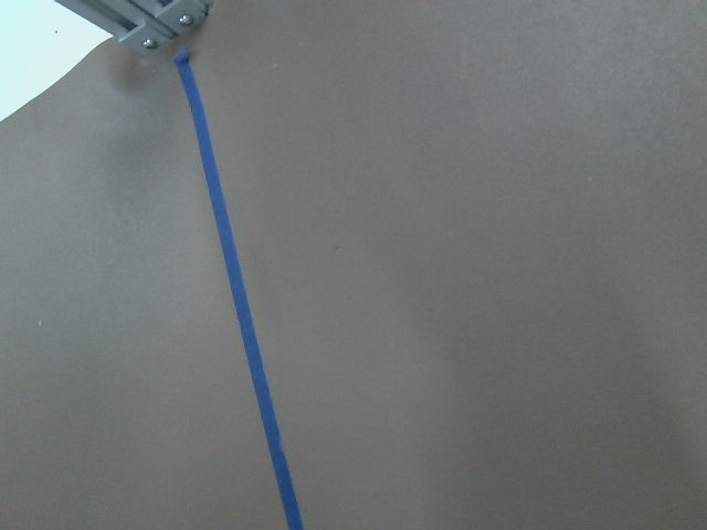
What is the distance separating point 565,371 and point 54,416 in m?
0.369

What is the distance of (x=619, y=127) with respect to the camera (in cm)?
24.9

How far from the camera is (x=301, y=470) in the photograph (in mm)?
304

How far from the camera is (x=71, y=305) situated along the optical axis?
1.289ft

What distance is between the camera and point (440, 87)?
287 millimetres

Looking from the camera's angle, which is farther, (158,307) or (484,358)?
(158,307)

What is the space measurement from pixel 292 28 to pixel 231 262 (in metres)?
0.157

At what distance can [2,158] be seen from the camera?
439 mm

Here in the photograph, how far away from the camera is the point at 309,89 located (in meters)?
0.321

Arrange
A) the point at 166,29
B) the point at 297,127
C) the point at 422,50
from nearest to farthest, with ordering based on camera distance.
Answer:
1. the point at 422,50
2. the point at 297,127
3. the point at 166,29

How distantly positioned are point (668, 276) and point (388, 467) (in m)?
0.173

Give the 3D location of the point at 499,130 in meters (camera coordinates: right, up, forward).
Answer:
(0.078, 0.071, 0.272)

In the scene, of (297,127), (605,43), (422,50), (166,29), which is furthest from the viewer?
(166,29)

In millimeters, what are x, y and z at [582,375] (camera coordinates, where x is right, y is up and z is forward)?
(112, -55, 248)

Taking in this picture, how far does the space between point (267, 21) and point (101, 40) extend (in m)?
0.158

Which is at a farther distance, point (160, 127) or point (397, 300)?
point (160, 127)

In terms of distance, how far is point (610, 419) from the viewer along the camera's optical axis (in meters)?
0.242

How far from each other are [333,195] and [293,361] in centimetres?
10.4

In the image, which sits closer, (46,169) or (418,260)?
(418,260)

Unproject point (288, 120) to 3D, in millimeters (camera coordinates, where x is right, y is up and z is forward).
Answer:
(-41, 91, 325)

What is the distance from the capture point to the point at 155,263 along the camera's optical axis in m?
0.362

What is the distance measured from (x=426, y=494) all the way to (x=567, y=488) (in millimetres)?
71

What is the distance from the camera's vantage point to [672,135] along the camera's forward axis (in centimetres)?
24.0
